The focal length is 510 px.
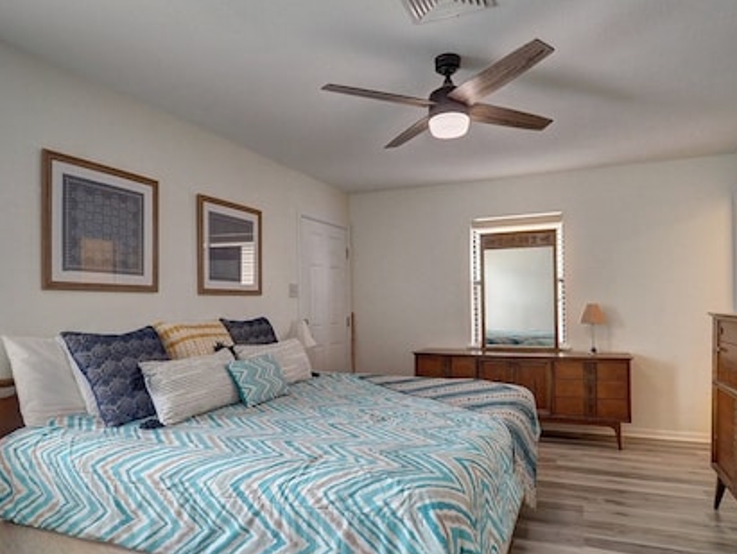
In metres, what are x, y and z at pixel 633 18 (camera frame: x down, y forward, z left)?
(-1.14, 2.29, -1.19)

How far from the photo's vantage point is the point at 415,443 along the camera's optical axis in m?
1.93

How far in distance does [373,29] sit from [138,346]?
1971mm

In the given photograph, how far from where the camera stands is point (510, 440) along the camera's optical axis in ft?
7.65

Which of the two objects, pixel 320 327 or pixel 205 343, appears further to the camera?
pixel 320 327

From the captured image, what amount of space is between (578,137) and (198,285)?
3.03m

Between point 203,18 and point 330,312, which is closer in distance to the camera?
point 203,18

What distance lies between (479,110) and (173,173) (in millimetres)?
2062

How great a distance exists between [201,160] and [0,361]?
186cm

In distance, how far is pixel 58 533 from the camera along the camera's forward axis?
1.99m

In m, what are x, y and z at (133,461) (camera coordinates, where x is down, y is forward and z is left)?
(0.69, 1.86, 0.87)

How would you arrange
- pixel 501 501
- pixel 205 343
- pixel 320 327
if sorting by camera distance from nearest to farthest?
pixel 501 501, pixel 205 343, pixel 320 327

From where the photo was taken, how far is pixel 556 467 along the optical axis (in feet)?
12.2

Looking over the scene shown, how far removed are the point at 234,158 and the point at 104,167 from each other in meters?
1.17

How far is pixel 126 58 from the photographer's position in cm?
271

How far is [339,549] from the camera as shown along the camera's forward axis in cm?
149

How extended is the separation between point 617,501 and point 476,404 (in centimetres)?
121

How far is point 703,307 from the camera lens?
14.1 feet

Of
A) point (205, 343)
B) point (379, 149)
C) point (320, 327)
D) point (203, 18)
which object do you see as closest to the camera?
point (203, 18)

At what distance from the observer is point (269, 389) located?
2.86 m

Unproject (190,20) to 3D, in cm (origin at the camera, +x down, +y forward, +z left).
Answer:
(-113, 236, 78)

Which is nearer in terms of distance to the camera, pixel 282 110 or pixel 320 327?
pixel 282 110

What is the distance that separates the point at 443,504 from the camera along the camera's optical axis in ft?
4.77
